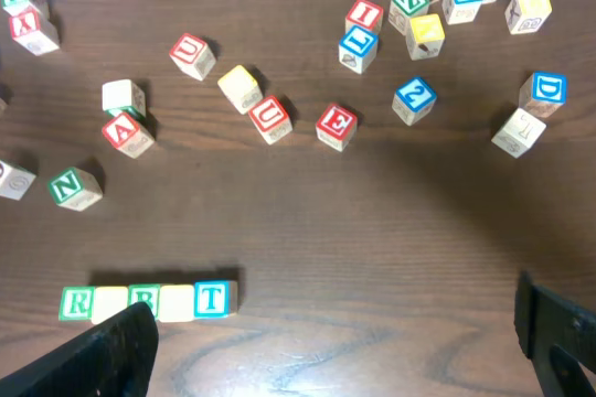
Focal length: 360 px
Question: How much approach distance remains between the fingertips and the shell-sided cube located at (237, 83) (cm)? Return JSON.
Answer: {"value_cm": 29.9}

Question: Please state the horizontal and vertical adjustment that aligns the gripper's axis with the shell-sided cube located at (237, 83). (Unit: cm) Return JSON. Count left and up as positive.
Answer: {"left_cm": 9.3, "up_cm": 2.6}

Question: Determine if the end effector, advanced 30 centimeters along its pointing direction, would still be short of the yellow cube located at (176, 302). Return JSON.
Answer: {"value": false}

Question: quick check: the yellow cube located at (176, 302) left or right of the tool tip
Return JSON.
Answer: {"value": "left"}

